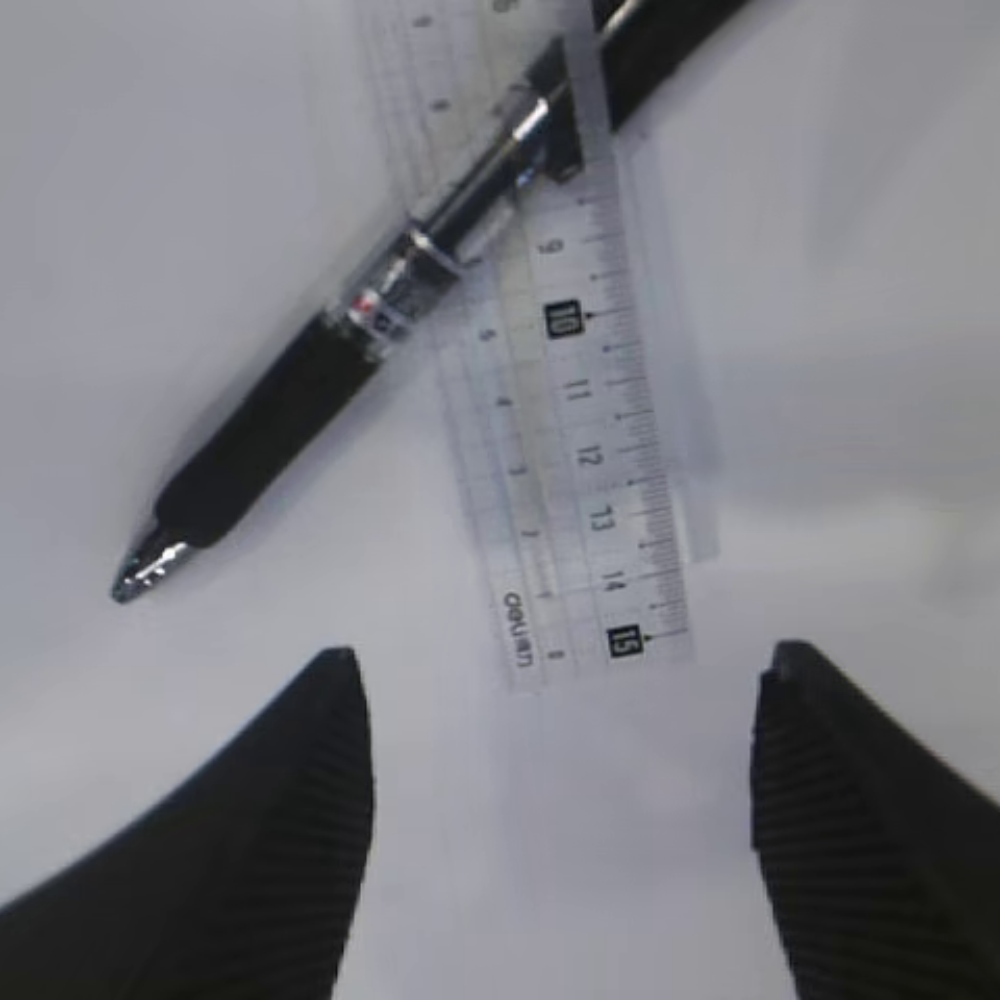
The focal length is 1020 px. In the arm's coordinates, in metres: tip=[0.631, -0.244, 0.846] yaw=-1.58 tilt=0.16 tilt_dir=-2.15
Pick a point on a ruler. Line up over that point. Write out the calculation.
Ruler: pixel (538, 344)
Spot straight below the gripper: (521, 512)
Offset right in the image ≈ 0.004 m
Offset up in the image ≈ 0.024 m
Image right, in the arm's axes = (cos(yaw), sin(yaw)) = (cos(-1.58), sin(-1.58)) = (-0.009, -1.000)
Image up, in the arm's axes = (-sin(yaw), cos(yaw)) = (1.000, -0.009)
Move = offset right × image right + offset up × image up = 0.004 × (-0.009, -1.000) + 0.024 × (1.000, -0.009) = (0.024, -0.004) m
Goal = tip + move = (0.631, -0.244) + (0.024, -0.004) = (0.655, -0.248) m
Length of the move = √(0.024² + (-0.004)²) = 0.024 m
Lined up to begin with (within 0.02 m)? 0.024 ≥ 0.02, so no
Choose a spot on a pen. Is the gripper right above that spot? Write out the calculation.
Pen: pixel (336, 355)
Spot straight below the gripper: (521, 512)
Offset right in the image ≈ -0.025 m
Offset up in the image ≈ 0.024 m
Image right, in the arm's axes = (cos(yaw), sin(yaw)) = (cos(-1.58), sin(-1.58)) = (-0.009, -1.000)
Image up, in the arm's axes = (-sin(yaw), cos(yaw)) = (1.000, -0.009)
Move = offset right × image right + offset up × image up = -0.025 × (-0.009, -1.000) + 0.024 × (1.000, -0.009) = (0.024, 0.025) m
Goal = tip + move = (0.631, -0.244) + (0.024, 0.025) = (0.655, -0.219) m
Length of the move = √(0.024² + 0.025²) = 0.035 m
Lined up (within 0.02 m)? 0.035 ≥ 0.02, so no
